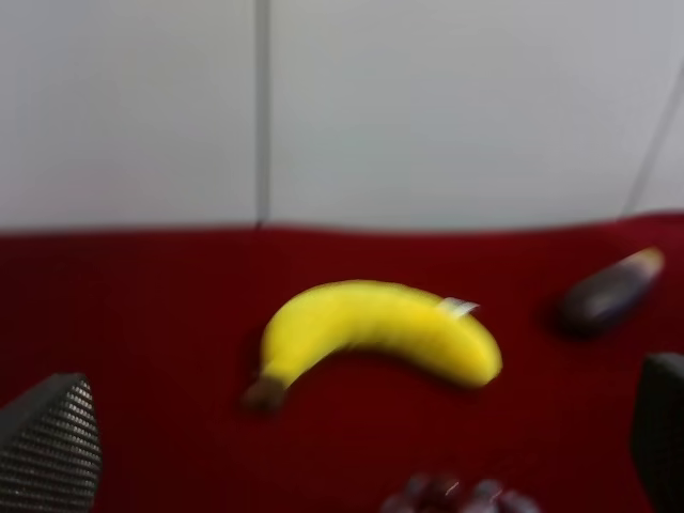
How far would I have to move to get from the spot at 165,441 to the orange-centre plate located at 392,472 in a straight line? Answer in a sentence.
I can't see the orange-centre plate here.

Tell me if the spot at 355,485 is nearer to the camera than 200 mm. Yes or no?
no

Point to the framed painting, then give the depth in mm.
This image doesn't seem to have a framed painting in it.

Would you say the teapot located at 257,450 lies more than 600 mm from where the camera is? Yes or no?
I don't see any teapot in this image.

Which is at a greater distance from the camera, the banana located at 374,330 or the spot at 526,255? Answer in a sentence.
Of the banana located at 374,330 and the spot at 526,255, the one with the larger depth is the spot at 526,255.

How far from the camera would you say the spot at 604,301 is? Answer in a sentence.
The z-distance from the camera to the spot at 604,301 is 527 mm.

